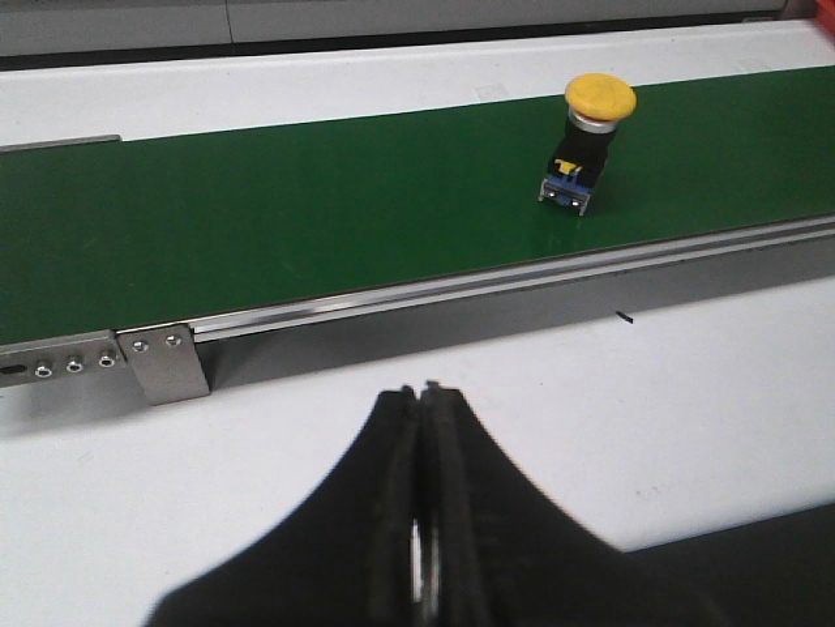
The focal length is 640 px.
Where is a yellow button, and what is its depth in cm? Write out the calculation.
Pixel: (602, 97)
Edges: (566, 88), (635, 105)
Size in the image = √((635 − 566)² + (105 − 88)²) = 71 px
Physical size ≈ 3.7 cm
Distance = focal length × physical size / size in the image = 640 × 3.7 / 71 = 33.4 cm
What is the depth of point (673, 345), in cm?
42.3
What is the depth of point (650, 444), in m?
0.376
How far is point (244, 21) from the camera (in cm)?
58.8
